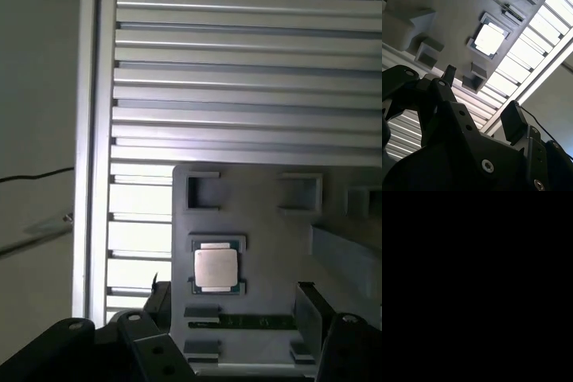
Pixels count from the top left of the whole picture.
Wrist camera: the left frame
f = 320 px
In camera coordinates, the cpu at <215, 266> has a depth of 307 millimeters.
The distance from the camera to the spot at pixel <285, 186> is 316 millimeters.
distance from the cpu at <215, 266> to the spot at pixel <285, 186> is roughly 107 millimeters
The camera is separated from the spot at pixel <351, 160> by 316 millimeters.
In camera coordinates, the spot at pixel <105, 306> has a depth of 339 millimeters.
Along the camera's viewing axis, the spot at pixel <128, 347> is 95 millimeters out.
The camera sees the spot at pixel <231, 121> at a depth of 324 millimeters.
